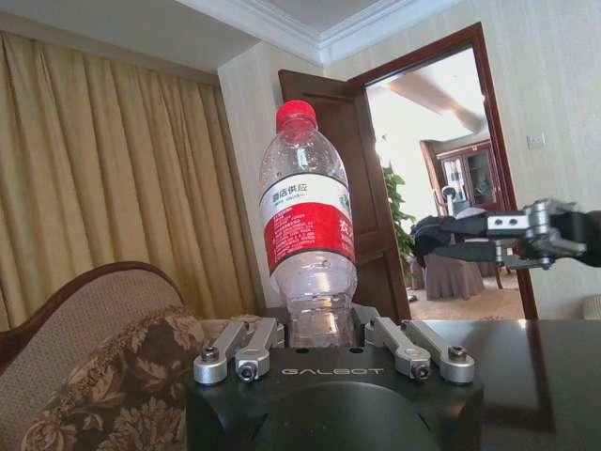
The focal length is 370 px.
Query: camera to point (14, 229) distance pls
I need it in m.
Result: 1.792
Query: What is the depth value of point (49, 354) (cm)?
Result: 132.5
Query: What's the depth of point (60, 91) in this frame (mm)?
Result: 2081
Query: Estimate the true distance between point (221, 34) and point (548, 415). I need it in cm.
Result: 228.7
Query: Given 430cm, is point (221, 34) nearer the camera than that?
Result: Yes
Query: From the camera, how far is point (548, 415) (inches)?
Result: 18.1
